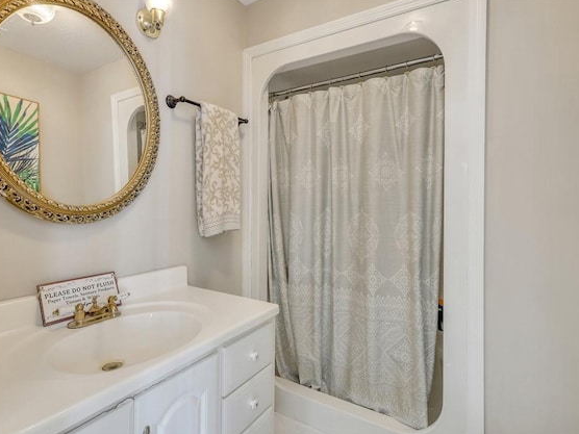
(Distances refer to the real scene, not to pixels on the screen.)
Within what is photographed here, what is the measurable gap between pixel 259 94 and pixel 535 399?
1854 mm

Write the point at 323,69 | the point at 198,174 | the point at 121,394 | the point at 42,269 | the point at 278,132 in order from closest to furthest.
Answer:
the point at 121,394 < the point at 42,269 < the point at 198,174 < the point at 278,132 < the point at 323,69

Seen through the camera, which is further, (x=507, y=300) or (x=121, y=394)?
(x=507, y=300)

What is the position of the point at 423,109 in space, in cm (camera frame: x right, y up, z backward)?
(64, 52, -147)

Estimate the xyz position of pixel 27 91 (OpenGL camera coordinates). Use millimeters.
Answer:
(-799, 384, -910)

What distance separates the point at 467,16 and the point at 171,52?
1.23 m

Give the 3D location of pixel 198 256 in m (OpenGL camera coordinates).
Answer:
(-0.45, -0.19, -1.48)

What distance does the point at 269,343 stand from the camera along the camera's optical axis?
43.0 inches

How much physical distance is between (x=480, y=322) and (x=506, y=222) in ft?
1.31

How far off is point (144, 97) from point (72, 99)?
0.27 meters

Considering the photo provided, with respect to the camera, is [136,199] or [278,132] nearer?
[136,199]

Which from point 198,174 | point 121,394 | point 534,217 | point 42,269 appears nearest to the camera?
point 121,394

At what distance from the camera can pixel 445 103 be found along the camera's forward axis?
1.26 meters

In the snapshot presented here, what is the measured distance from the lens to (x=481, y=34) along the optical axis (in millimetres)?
1170

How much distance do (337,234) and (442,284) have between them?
1.86 feet

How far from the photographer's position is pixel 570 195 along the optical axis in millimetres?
1063

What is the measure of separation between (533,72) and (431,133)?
0.42 m

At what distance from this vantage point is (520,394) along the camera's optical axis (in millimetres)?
1147

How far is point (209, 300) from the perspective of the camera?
115cm

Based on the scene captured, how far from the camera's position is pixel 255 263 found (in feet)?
5.83

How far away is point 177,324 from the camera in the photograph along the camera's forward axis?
1.03m

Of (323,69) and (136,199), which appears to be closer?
(136,199)

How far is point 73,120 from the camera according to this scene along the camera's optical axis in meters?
1.01
